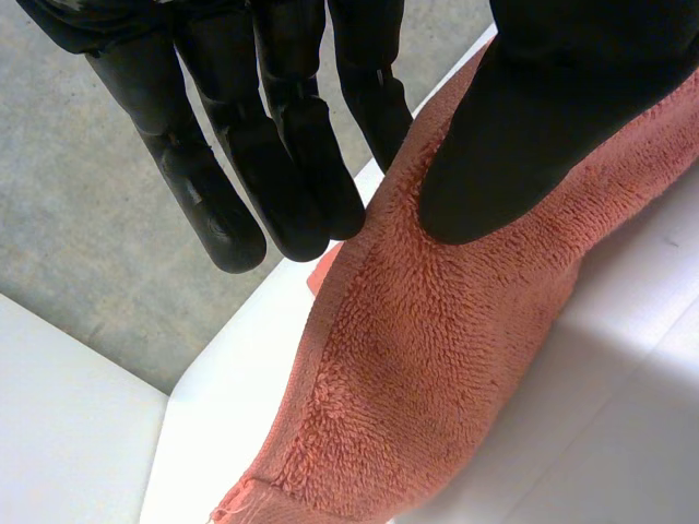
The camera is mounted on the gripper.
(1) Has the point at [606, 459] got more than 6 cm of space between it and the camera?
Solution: Yes.
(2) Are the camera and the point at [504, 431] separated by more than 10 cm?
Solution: Yes.
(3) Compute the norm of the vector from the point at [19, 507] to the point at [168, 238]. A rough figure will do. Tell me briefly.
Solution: Between the point at [19, 507] and the point at [168, 238], the distance is 35 cm.
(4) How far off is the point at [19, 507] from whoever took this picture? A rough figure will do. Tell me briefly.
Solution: The camera is separated from the point at [19, 507] by 36 cm.
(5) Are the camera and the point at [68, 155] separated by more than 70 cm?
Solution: No.
